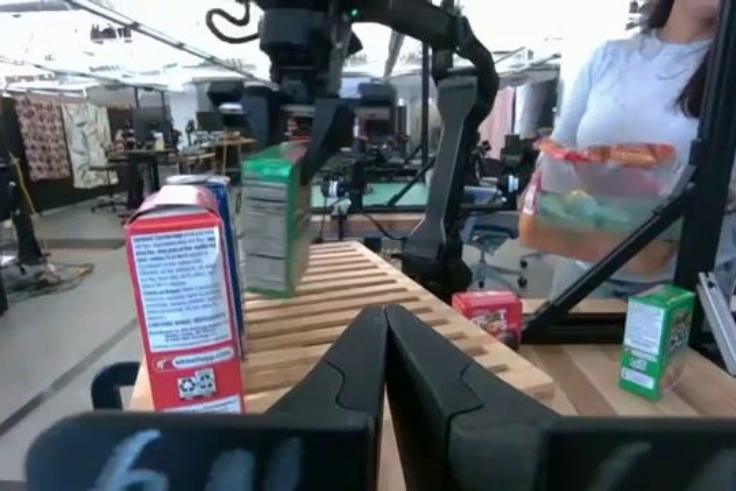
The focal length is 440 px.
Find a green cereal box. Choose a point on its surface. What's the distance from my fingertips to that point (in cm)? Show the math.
Where the fingertips would meet: pixel (389, 327), depth ≈ 11.0 cm
Green cereal box: pixel (661, 307), depth ≈ 49.2 cm
Ahead = object depth - fingertip depth = 49.2 - 11.0 = 38.2 cm
Right of the fingertips ≈ 34.3 cm
Down from the fingertips ≈ 4.6 cm
Straight-line distance = √(ahead² + right² + down²) = √(38.2² + 34.3² + 4.6²) = 51.5 cm
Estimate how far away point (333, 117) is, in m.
0.393
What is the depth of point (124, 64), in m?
4.883
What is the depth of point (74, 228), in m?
5.158
